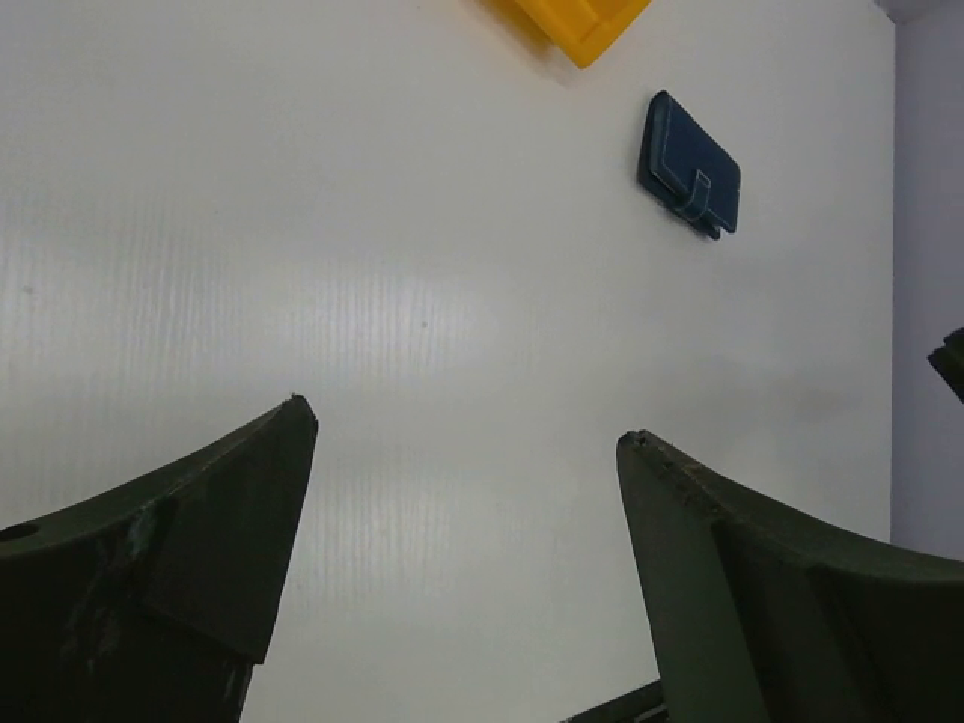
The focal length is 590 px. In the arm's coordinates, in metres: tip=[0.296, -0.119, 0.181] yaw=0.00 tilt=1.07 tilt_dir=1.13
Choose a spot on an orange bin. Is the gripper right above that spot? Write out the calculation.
Orange bin: pixel (583, 29)
Spot straight below the gripper: (264, 420)
Error right in the image ≈ 0.173 m
Error up in the image ≈ 0.234 m
Image right, in the arm's axes = (cos(yaw), sin(yaw)) = (cos(0.00), sin(0.00)) = (1.000, 0.000)
Image up, in the arm's axes = (-sin(yaw), cos(yaw)) = (0.000, 1.000)
Move = error right × image right + error up × image up = 0.173 × (1.000, 0.000) + 0.234 × (0.000, 1.000) = (0.173, 0.234) m
Goal = tip + move = (0.296, -0.119) + (0.173, 0.234) = (0.469, 0.115) m
Distance to move = √(0.173² + 0.234²) = 0.291 m
Lined up (within 0.02 m)? 0.291 ≥ 0.02, so no
